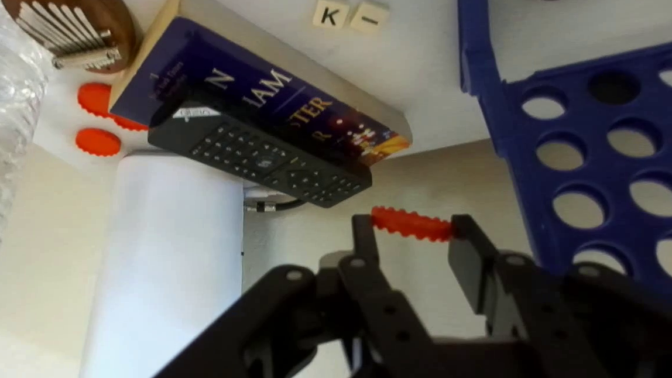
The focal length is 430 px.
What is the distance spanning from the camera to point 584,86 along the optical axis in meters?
0.244

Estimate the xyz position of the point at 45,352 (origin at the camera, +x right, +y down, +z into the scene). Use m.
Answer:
(-0.306, 0.173, 0.454)

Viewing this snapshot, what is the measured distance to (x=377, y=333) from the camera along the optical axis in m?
0.089

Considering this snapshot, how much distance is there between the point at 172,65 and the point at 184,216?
13.3 centimetres

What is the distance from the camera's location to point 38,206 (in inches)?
21.12

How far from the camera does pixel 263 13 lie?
0.829 ft

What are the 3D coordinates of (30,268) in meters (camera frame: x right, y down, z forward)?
(-0.355, 0.093, 0.501)

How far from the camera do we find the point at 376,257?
13.2 centimetres

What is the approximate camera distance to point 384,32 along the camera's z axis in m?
0.271

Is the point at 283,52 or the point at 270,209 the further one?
the point at 270,209

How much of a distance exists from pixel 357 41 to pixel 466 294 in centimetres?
18.6

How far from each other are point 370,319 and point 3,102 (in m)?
0.240

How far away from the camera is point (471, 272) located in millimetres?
144

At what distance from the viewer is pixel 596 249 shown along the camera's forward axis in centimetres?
20.8

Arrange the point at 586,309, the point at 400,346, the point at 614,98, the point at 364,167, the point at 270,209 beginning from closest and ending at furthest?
the point at 400,346 < the point at 586,309 < the point at 614,98 < the point at 364,167 < the point at 270,209

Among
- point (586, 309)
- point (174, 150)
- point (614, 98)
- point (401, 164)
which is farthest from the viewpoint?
point (401, 164)

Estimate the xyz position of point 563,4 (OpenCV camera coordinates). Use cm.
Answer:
(13.7, -11.1, 25.8)

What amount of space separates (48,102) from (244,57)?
0.536ft

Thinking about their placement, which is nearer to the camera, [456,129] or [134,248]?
[134,248]

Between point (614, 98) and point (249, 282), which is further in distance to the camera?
point (249, 282)

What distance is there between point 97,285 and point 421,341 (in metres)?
0.298

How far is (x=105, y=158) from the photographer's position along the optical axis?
14.74 inches

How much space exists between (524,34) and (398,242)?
0.222m
